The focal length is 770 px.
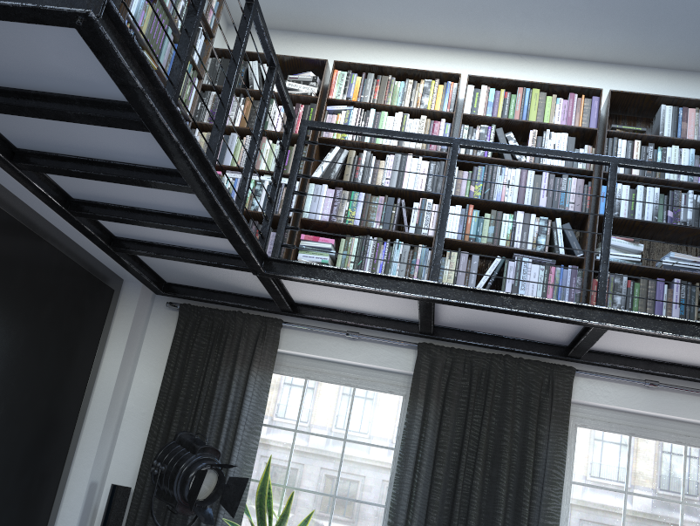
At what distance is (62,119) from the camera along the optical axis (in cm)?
266

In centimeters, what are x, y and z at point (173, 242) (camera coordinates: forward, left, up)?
(412, 94, 11)

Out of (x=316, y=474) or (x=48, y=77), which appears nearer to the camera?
(x=48, y=77)

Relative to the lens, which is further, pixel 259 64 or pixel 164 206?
pixel 259 64

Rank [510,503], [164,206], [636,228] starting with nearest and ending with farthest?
[164,206], [510,503], [636,228]

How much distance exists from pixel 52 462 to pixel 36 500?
0.70 ft

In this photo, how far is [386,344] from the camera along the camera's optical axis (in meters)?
4.85

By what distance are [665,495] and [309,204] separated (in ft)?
9.02

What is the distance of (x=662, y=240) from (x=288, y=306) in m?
2.37

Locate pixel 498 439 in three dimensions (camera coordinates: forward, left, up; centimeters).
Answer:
(450, -86, -102)

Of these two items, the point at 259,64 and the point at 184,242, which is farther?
the point at 259,64

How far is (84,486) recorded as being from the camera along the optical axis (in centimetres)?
450

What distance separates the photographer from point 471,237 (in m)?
4.74

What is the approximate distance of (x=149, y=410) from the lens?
191 inches

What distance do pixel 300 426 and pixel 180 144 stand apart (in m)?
2.66

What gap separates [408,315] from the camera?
15.3 ft

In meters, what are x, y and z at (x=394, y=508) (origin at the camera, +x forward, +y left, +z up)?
(4.47, -0.26, -1.42)

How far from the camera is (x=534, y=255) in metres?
4.70

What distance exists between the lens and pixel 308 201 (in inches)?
194

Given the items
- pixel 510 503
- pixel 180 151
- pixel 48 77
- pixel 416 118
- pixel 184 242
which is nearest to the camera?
pixel 48 77

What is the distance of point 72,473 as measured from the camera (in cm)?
453

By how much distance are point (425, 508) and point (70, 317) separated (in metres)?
2.28

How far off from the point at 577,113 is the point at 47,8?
3704mm
